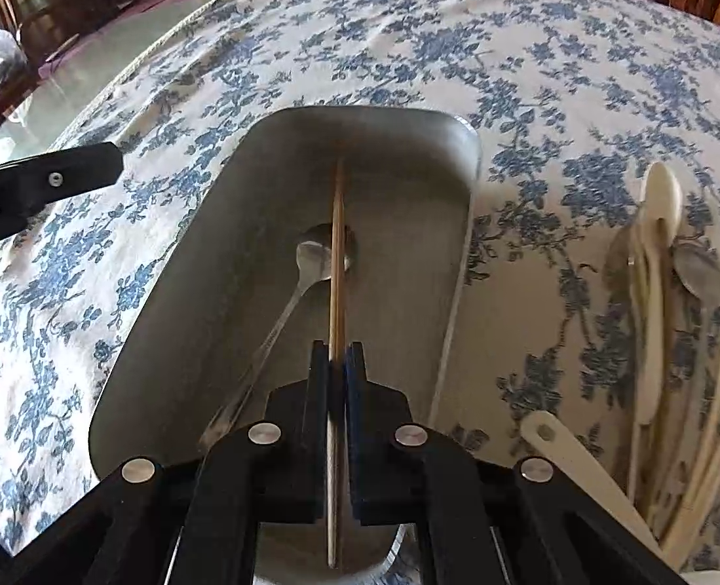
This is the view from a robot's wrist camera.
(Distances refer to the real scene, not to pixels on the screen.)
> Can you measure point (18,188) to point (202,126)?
~25.8 cm
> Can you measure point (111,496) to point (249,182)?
~17.9 cm
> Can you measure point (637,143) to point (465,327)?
~19.8 cm
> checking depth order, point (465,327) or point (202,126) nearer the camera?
Point (465,327)
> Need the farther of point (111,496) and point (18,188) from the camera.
Point (18,188)
